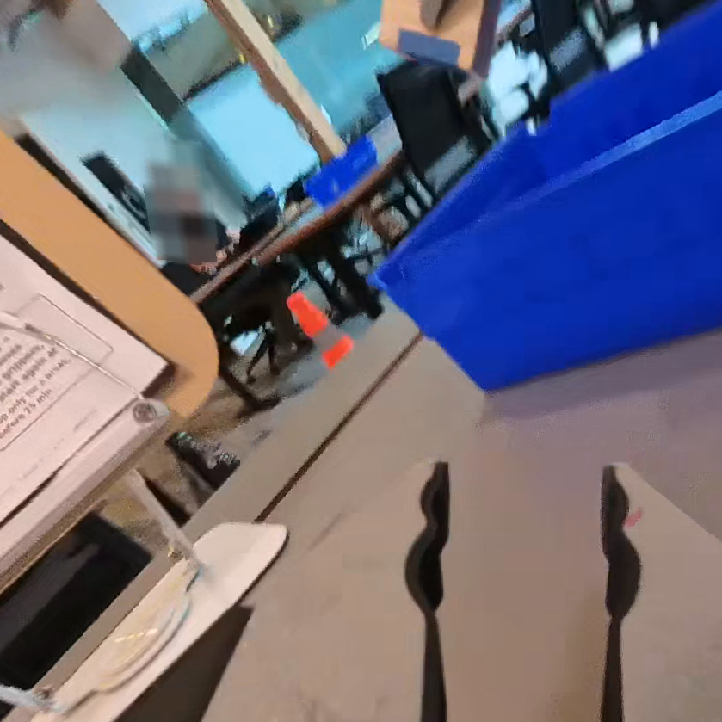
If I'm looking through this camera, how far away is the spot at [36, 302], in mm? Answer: approx. 460 mm
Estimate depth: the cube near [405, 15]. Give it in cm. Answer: approx. 31.6 cm
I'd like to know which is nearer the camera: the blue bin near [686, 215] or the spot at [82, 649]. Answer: the blue bin near [686, 215]
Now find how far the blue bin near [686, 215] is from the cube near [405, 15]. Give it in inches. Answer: approx. 5.5 in
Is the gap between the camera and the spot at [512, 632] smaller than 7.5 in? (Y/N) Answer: N
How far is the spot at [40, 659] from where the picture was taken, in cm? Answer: approx. 186.4 cm
